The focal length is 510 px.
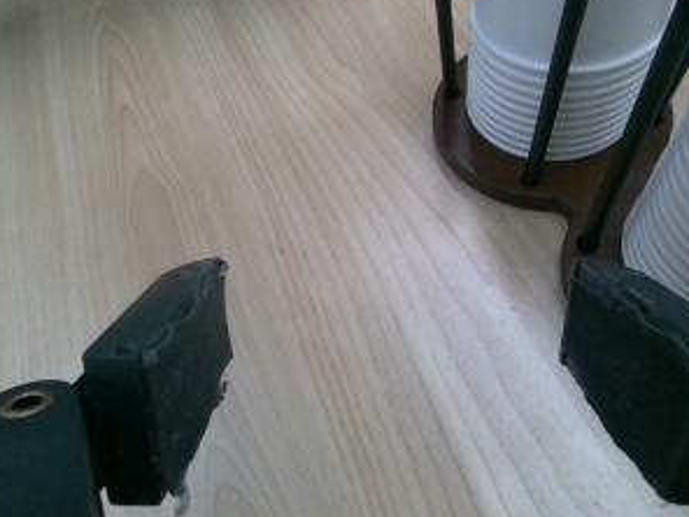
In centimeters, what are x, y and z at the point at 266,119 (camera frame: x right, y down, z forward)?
(-4.3, -7.7, 28.2)

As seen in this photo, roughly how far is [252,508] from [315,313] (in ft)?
0.257

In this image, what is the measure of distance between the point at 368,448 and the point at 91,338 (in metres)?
0.136

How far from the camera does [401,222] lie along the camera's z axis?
0.232 metres

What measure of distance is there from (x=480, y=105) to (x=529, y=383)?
0.120m

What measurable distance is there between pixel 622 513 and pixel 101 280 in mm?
236

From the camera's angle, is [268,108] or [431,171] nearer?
[431,171]

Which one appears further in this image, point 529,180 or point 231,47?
point 231,47

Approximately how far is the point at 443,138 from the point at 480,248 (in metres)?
0.058

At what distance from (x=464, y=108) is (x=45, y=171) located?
0.775 feet

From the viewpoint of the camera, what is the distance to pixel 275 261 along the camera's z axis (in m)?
0.234

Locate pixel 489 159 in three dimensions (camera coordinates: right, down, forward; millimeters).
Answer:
(66, -45, 228)

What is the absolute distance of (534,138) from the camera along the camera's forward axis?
7.62 inches

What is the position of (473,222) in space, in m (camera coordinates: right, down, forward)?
(0.058, -0.016, 0.226)

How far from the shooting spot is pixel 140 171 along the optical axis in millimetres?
279

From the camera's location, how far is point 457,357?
0.196 meters

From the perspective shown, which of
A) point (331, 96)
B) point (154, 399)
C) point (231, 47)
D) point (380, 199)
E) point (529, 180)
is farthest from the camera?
point (231, 47)

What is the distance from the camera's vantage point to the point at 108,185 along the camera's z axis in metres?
0.278

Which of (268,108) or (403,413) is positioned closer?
(403,413)

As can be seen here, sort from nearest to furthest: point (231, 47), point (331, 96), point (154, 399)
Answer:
point (154, 399)
point (331, 96)
point (231, 47)

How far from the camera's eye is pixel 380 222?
0.769 feet

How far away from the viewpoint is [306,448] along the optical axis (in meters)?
0.189

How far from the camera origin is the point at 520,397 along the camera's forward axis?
18.5cm
